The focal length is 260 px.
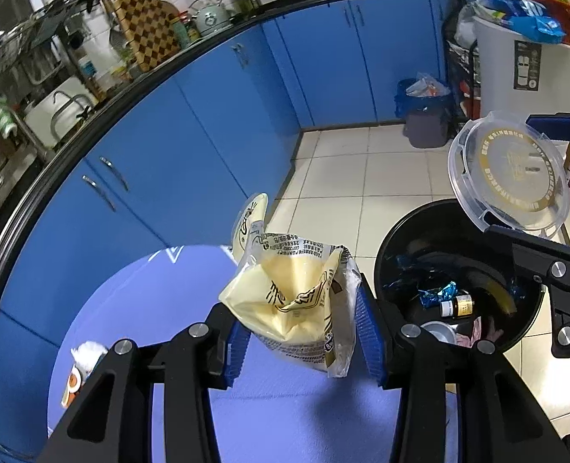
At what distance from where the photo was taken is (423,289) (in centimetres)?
44.3

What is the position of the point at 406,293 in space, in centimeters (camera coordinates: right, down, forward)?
(22.5, 11.8, 44.1)

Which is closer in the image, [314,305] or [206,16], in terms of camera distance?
[314,305]

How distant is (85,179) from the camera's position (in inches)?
16.58

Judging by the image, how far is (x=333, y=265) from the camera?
10.8 centimetres

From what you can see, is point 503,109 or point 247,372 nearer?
point 247,372

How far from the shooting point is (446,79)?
0.873m

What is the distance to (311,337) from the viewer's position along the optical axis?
90 millimetres

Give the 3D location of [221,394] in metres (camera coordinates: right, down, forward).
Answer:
(-0.058, 0.142, 0.191)

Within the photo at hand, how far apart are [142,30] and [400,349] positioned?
134.1 centimetres

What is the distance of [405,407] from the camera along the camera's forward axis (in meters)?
0.046

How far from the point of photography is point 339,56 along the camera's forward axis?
1.026 meters

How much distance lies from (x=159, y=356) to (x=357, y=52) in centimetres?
131.9

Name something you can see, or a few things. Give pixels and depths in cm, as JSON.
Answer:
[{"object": "purple-clothed desk", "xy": [145, 312], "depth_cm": 28.1}]

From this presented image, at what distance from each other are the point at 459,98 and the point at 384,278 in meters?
0.994

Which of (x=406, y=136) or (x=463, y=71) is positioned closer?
(x=463, y=71)

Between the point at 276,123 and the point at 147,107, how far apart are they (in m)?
0.711

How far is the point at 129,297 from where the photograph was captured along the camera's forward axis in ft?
1.012
